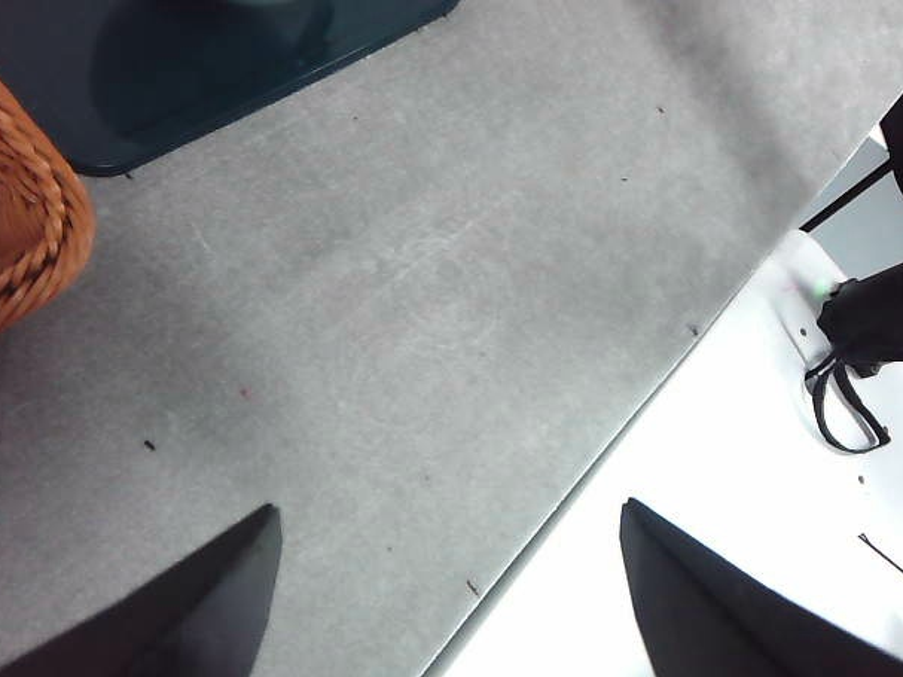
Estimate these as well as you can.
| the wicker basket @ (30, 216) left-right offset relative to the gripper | 147 millimetres left |
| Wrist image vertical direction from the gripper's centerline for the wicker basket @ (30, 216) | up |
